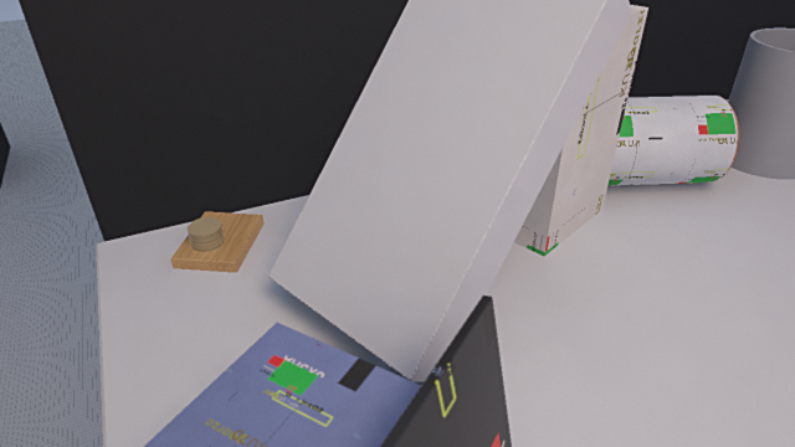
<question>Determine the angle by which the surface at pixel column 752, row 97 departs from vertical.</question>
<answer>Around 0 deg</answer>
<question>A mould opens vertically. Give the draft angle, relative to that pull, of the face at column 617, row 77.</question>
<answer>Around 0 deg</answer>
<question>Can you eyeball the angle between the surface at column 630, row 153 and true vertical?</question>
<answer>Around 11 deg</answer>
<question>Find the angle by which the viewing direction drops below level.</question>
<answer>Around 34 deg</answer>
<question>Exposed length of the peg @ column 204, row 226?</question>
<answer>Around 0.014m</answer>
